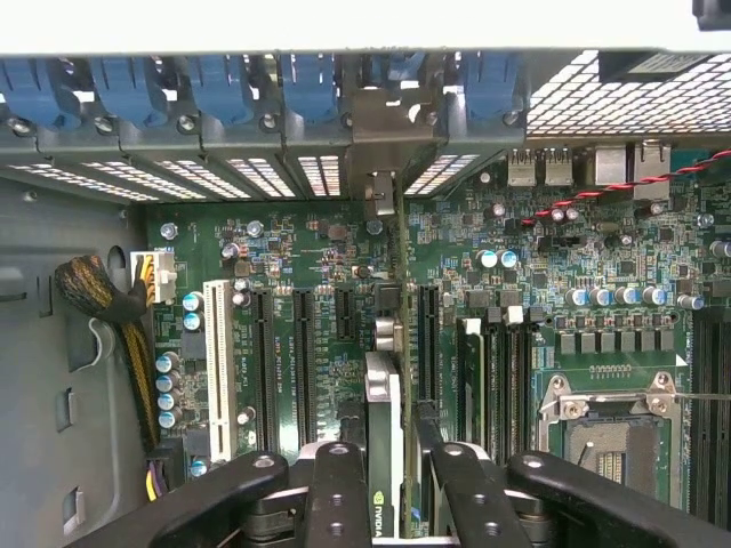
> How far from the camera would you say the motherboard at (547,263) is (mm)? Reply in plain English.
That's 226 mm.
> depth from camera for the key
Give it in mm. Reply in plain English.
This photo doesn't show any key.
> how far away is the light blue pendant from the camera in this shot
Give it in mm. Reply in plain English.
I'd need a view that shows the light blue pendant, and this one doesn't.
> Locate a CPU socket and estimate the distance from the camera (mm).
(605,427), 229 mm
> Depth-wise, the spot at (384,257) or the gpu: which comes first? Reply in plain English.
The gpu is closer to the camera.
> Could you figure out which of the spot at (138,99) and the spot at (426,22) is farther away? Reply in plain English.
The spot at (138,99) sits farther back.
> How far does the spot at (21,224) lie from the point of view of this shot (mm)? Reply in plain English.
Approximately 142 mm.
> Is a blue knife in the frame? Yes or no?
No
